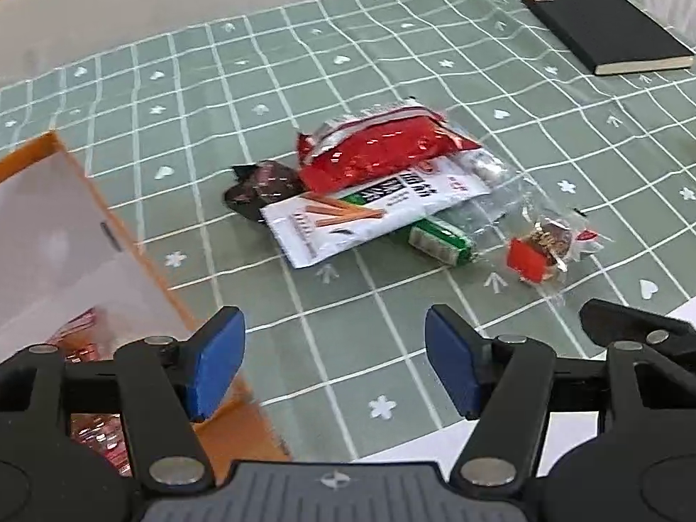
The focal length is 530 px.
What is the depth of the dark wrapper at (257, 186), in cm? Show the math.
True span ≈ 5.0 cm
Endpoints: (228, 207), (288, 166)
Span in pixels = √((288 − 228)² + (207 − 166)²) = 73 px
Depth = focal length × true span / span in pixels = 530 × 5.0 / 73 = 36.3 cm
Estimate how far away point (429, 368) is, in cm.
27.8
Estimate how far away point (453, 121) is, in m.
0.422
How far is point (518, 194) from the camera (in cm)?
36.1
